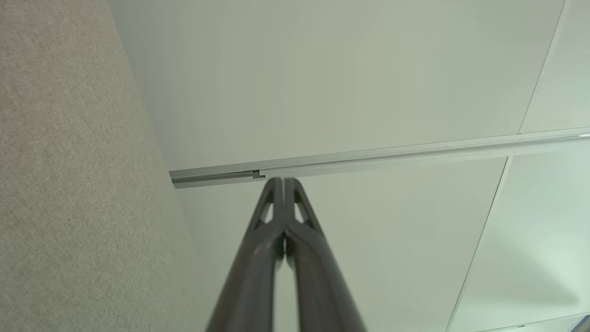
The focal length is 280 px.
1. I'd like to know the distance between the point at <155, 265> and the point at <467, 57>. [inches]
Best guess: 30.9 in.
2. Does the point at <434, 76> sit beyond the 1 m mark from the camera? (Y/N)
N.
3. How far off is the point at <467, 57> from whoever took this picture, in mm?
The camera is 679 mm from the point at <467, 57>.
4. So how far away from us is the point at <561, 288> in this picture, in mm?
1301 mm or so.
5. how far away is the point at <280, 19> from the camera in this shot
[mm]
Roughly 598 mm.
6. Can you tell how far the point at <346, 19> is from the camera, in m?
It's roughly 0.612 m from the lens.
